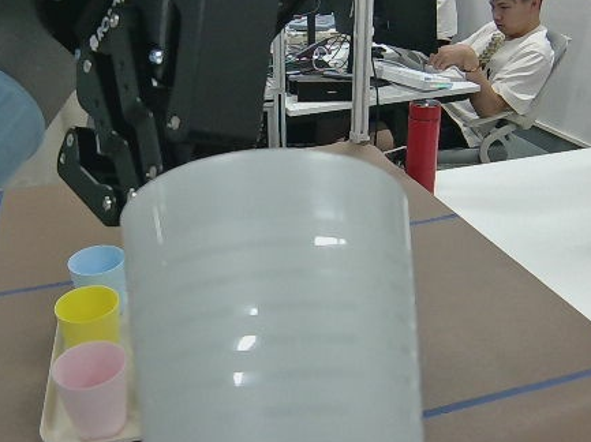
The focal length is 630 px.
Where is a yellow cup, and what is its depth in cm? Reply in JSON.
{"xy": [86, 310], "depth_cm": 78.7}
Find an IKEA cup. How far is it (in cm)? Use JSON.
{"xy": [96, 265], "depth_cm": 86.2}
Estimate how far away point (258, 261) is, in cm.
14.4
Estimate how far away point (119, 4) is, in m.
0.234
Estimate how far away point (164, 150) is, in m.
0.212
